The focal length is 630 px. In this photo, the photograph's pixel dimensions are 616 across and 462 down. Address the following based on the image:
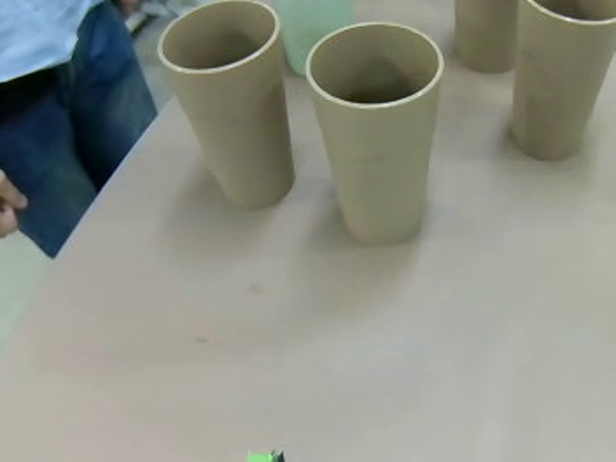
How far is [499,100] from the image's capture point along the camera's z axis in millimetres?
588

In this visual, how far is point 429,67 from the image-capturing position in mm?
409

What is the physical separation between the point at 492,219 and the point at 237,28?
25.6cm

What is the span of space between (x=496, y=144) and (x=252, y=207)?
0.225 m

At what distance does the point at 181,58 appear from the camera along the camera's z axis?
0.460 m

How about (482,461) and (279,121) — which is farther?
(279,121)

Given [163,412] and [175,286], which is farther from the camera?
[175,286]

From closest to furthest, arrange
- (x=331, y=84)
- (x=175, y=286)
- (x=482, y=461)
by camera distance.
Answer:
(x=482, y=461)
(x=331, y=84)
(x=175, y=286)

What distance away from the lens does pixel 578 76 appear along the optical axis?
1.463 ft

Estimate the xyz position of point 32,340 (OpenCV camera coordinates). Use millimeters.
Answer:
(-233, 87, 495)

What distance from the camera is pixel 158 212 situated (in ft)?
1.830

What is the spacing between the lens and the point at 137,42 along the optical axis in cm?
235.5

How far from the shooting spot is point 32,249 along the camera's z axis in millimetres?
1781

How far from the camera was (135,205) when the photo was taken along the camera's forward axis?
567 mm

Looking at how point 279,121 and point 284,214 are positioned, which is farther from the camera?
point 284,214

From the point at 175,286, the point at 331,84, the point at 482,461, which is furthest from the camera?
the point at 175,286

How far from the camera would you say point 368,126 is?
0.385 metres

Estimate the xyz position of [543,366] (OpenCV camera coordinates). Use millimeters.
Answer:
(167, 97, 424)

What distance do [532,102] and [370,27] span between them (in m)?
0.161

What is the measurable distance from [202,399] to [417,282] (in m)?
0.184

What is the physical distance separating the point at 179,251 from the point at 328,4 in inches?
10.25

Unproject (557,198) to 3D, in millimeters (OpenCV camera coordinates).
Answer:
(210, -29, 509)

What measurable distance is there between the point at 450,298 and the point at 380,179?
0.360ft
